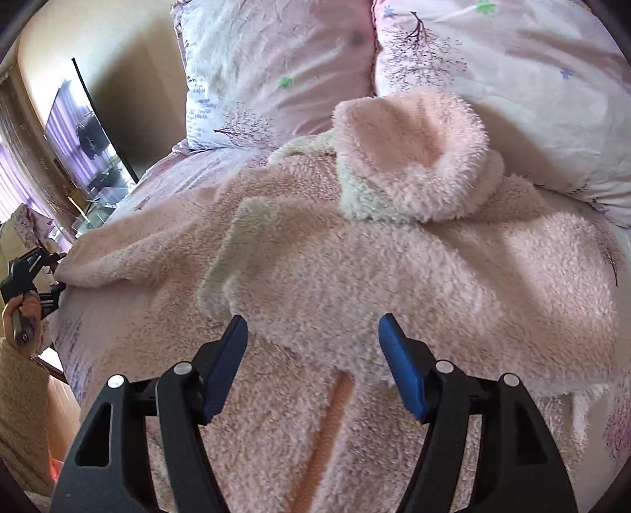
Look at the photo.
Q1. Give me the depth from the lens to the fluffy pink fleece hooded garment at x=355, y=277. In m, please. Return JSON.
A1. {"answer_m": 0.171}

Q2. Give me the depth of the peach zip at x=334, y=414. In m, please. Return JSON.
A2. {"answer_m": 0.134}

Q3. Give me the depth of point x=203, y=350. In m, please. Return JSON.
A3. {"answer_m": 0.083}

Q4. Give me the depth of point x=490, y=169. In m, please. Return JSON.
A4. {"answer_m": 0.181}

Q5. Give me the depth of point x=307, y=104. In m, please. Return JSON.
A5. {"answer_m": 0.298}

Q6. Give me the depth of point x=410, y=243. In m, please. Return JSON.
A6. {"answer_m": 0.175}

